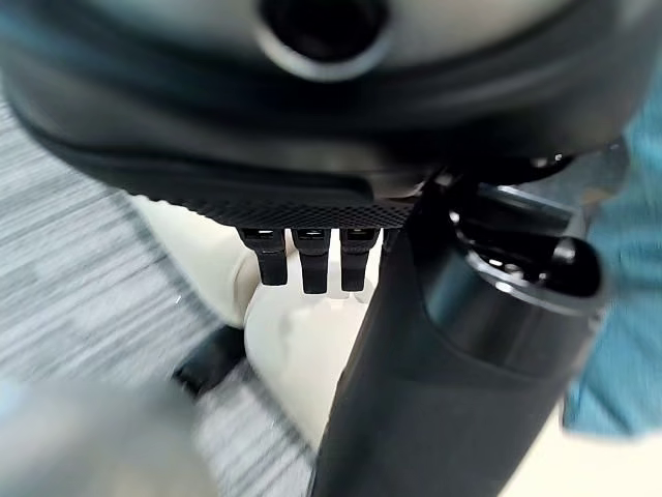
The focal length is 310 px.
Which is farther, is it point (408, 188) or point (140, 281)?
point (140, 281)

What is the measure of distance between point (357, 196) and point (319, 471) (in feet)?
0.292

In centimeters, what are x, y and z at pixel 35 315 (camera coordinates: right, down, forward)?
(-55.9, 9.8, 56.1)

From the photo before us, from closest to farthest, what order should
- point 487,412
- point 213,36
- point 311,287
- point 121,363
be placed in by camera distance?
point 213,36 < point 487,412 < point 311,287 < point 121,363

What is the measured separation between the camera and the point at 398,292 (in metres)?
0.065

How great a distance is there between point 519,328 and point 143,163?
0.073 metres

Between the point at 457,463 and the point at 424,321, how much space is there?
1.37 inches

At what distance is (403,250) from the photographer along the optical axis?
66mm

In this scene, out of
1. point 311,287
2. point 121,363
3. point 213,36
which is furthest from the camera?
point 121,363

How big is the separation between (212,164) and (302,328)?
0.220 meters

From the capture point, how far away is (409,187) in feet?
0.220

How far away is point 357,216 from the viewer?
0.086 m

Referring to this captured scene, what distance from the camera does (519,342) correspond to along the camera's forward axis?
5.4 centimetres

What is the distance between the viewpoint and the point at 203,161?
2.27 inches

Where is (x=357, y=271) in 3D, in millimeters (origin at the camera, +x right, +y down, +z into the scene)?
(6, 6, 158)

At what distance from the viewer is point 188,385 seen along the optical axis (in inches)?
22.61

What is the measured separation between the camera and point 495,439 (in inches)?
2.53

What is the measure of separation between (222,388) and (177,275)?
0.236 meters

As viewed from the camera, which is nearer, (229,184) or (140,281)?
(229,184)

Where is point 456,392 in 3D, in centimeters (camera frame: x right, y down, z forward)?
(2.1, 2.6, 6.1)

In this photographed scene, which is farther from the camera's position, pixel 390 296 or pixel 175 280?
pixel 175 280

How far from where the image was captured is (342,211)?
8.2 cm

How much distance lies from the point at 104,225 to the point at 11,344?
25.5cm
